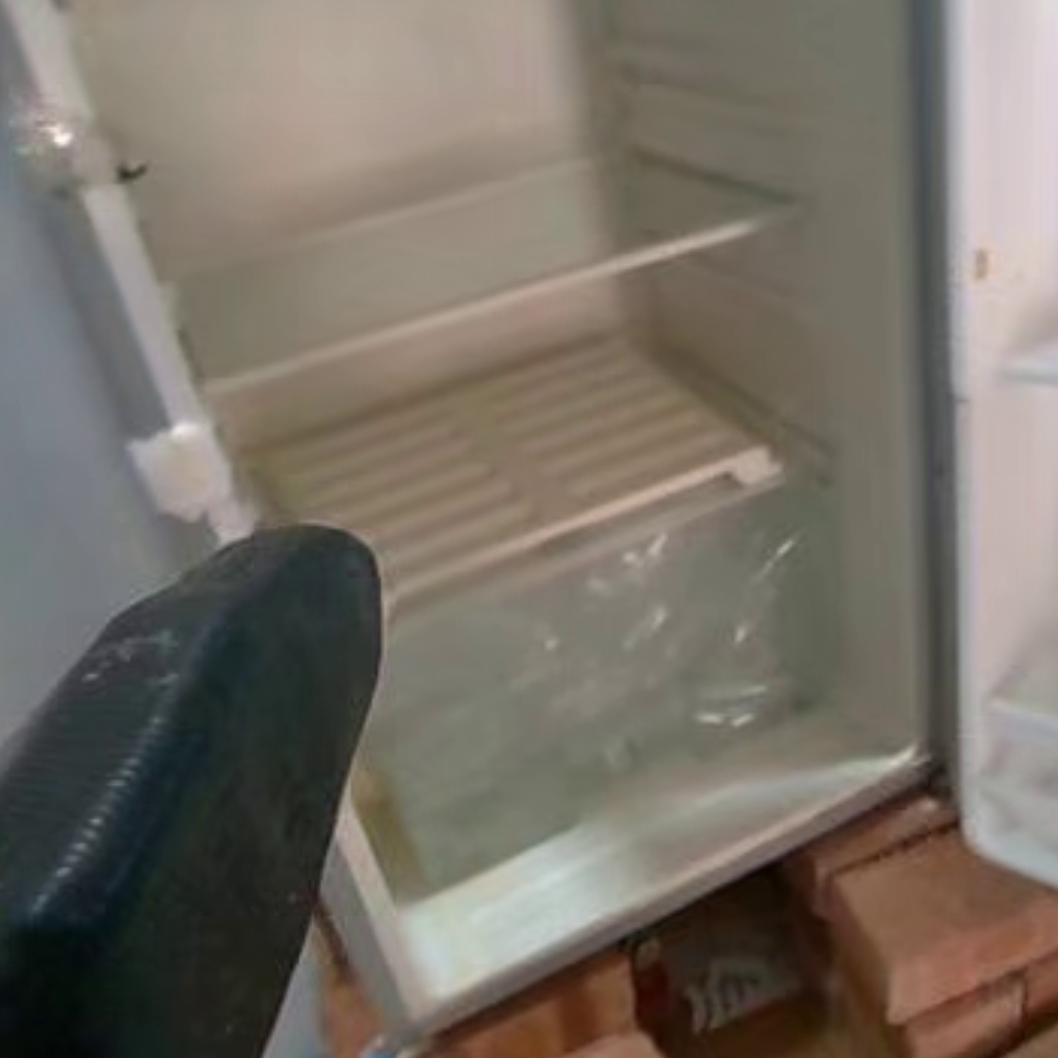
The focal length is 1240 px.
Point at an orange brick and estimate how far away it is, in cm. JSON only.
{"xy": [938, 923], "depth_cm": 84.5}
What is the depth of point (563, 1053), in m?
0.856
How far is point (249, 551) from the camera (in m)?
0.088
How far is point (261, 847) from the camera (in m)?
0.076
